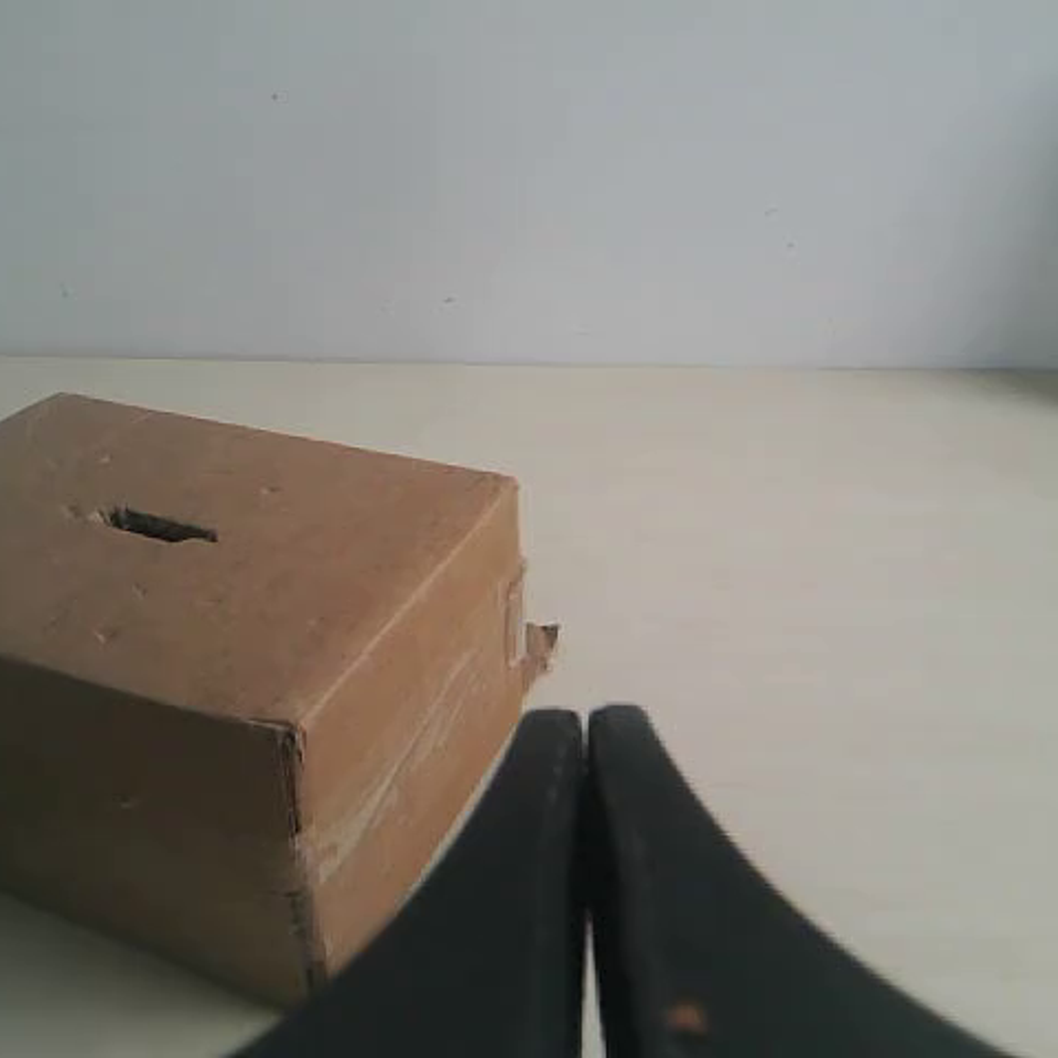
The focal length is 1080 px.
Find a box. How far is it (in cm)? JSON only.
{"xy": [201, 671], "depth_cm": 26.9}
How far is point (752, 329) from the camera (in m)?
0.685
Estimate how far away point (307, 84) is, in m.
0.632
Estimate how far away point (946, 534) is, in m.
0.521
